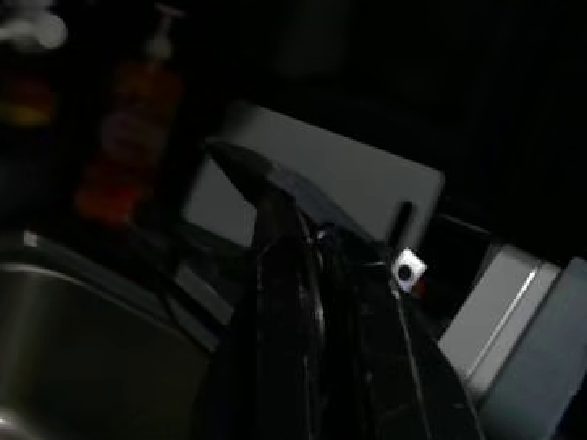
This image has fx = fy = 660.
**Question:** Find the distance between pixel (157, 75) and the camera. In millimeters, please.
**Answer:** About 745 millimeters

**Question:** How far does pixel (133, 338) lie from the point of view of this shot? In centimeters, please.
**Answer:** About 66.4 centimeters

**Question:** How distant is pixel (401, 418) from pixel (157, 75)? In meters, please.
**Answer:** About 0.722 meters

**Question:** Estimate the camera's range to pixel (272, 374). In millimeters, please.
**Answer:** About 71 millimeters

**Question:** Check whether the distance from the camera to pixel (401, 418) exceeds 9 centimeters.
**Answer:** Nope

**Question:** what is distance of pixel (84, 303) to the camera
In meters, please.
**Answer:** About 0.674 meters

